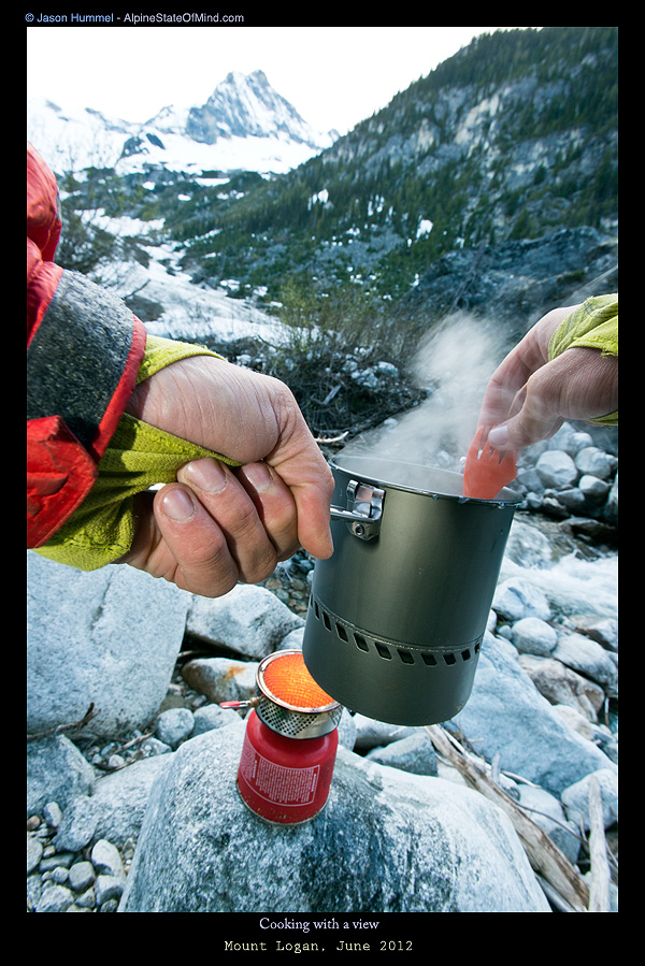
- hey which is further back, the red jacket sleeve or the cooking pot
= cooking pot
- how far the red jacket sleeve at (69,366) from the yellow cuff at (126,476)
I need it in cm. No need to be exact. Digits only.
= 7
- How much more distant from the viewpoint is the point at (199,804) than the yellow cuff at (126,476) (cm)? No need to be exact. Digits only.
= 17
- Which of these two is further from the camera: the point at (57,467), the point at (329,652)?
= point at (329,652)
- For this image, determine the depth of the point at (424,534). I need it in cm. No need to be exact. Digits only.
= 33
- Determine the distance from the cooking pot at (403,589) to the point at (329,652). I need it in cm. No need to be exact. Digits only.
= 8
